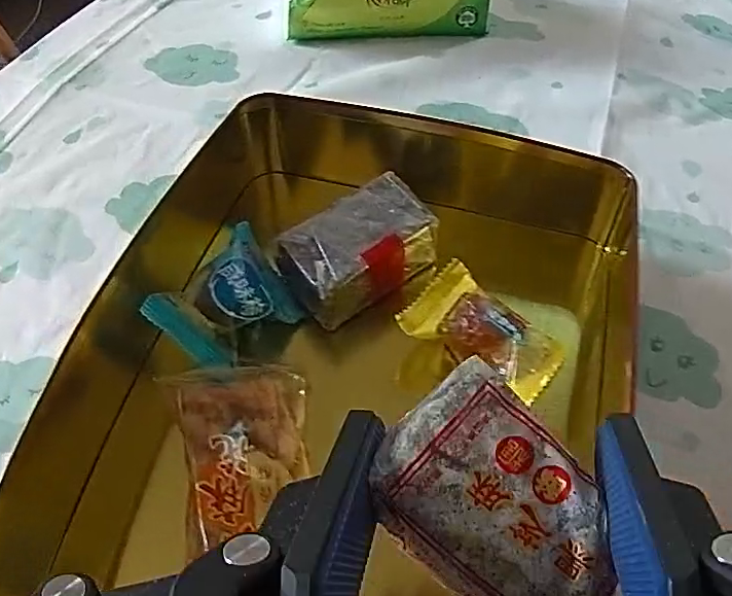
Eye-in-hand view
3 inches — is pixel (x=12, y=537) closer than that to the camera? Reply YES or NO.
NO
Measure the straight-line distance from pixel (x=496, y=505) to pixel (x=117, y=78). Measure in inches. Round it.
15 inches
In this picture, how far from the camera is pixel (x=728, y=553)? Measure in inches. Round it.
3 inches
